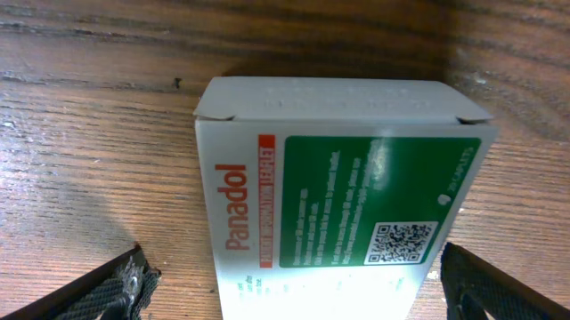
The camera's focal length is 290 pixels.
end effector line-up move for the small carton near (341, 158):
right 1.1 centimetres, up 5.1 centimetres
